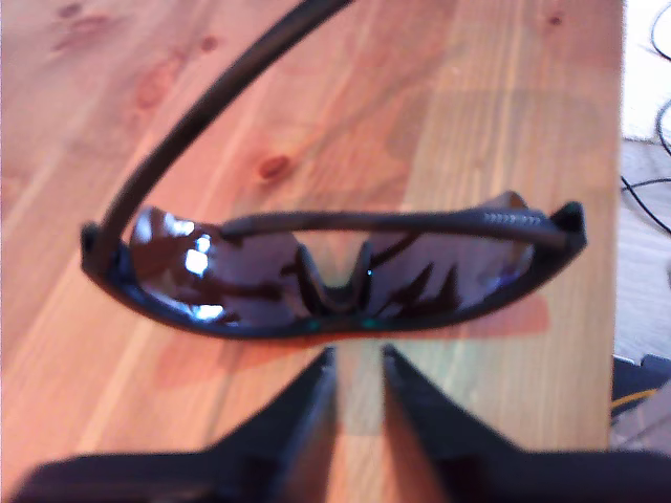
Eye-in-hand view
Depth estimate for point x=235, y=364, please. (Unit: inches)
7.2 in
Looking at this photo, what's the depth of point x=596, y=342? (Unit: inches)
6.7 in
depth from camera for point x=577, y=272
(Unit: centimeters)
18.3 cm
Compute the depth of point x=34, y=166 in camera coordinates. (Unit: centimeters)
24.5 cm
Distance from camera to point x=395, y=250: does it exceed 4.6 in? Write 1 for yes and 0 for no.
1
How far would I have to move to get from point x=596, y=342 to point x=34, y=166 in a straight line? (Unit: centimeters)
27.2 cm
